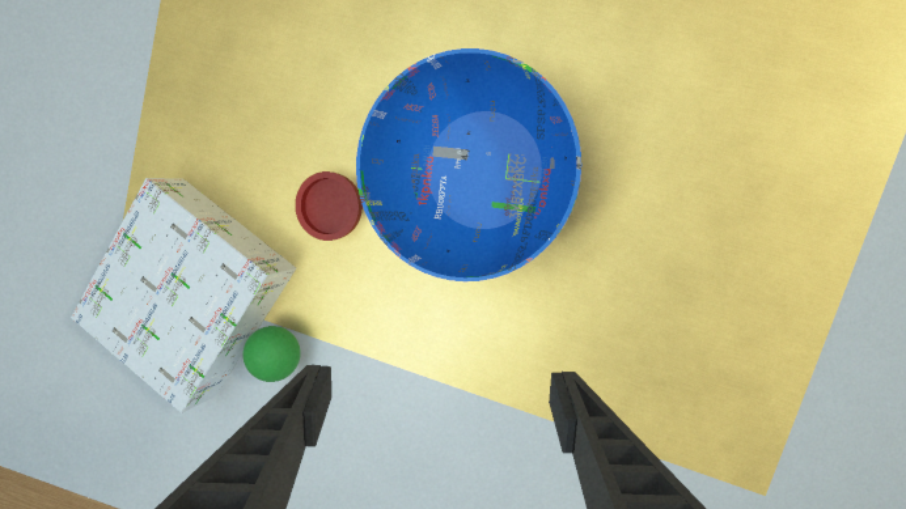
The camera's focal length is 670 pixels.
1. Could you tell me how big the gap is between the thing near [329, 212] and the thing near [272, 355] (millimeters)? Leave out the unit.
74
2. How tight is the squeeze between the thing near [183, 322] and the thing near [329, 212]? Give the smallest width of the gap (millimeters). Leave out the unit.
31
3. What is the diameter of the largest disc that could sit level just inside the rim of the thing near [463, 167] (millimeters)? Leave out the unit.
138
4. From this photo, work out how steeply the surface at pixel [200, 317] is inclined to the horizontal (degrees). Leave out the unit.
0
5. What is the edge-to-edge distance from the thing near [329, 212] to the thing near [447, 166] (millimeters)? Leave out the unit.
37
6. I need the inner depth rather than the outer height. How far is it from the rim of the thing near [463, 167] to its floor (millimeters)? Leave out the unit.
61
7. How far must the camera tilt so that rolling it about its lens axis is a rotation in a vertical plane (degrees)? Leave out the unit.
75
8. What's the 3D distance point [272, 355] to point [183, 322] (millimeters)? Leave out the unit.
75
